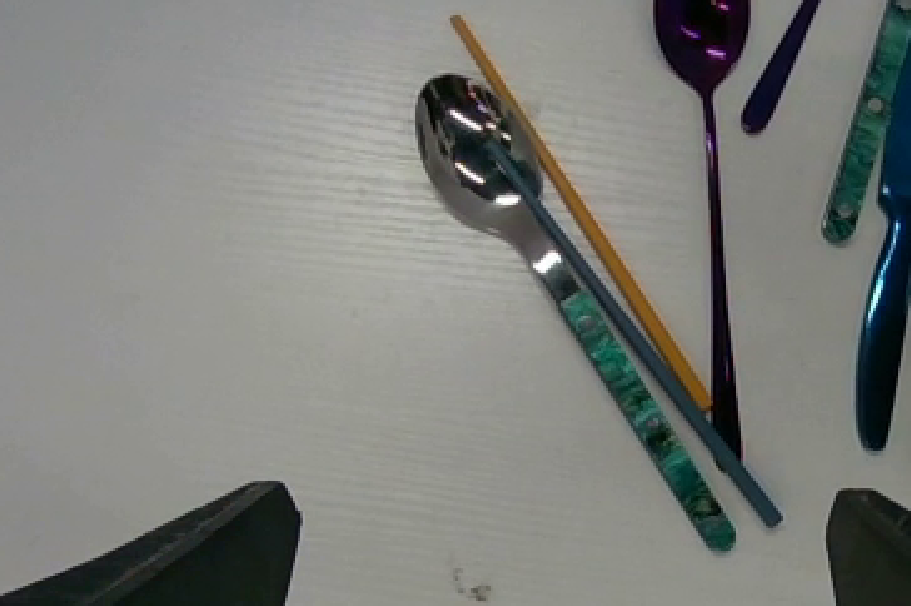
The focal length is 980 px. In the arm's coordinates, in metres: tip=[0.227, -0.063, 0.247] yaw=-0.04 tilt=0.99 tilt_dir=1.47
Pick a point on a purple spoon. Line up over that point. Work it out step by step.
Purple spoon: pixel (702, 31)
Spot straight below the gripper: (534, 503)
Gap right in the picture ~ 0.063 m
Gap up in the picture ~ 0.182 m
Picture right, in the arm's axes = (cos(yaw), sin(yaw)) = (cos(-0.04), sin(-0.04)) = (0.999, -0.040)
Picture up, in the arm's axes = (-sin(yaw), cos(yaw)) = (0.040, 0.999)
Move = gap right * picture right + gap up * picture up = 0.063 * (0.999, -0.040) + 0.182 * (0.040, 0.999) = (0.070, 0.179) m
New position = tip + move = (0.227, -0.063) + (0.070, 0.179) = (0.297, 0.116) m
Length of the move = sqrt(0.070**2 + 0.179**2) = 0.192 m
Lined up to begin with (within 0.02 m)? 0.192 >= 0.02, so no
